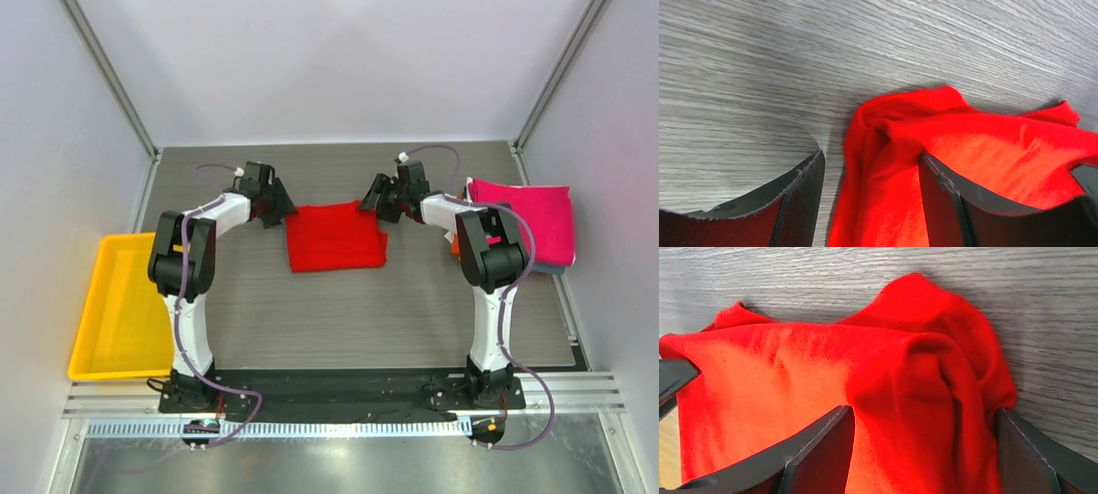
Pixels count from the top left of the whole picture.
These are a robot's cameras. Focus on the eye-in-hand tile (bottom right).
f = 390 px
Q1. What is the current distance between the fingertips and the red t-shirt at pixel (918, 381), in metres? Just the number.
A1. 0.020

